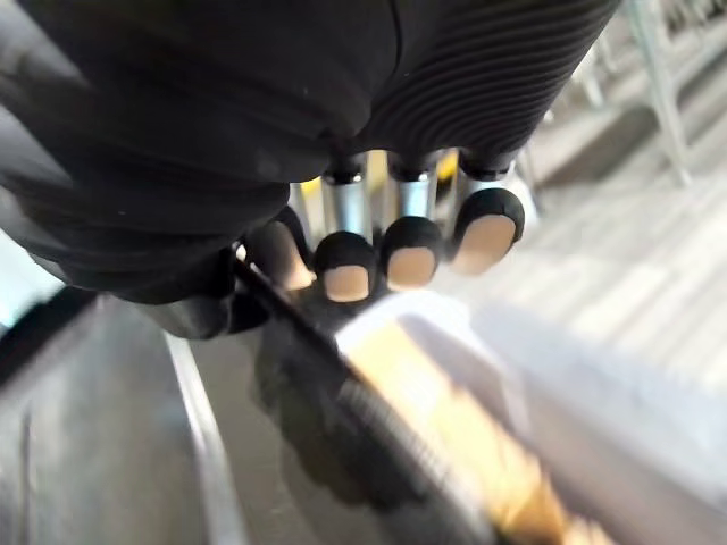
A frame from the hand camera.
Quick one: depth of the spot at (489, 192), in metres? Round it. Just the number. 0.10
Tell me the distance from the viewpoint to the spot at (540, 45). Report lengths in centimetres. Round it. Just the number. 6
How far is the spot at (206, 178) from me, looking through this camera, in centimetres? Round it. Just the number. 6
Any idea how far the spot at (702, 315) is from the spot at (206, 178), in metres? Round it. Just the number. 0.91
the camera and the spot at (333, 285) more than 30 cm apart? No
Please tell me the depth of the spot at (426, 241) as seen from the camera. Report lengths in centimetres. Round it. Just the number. 11
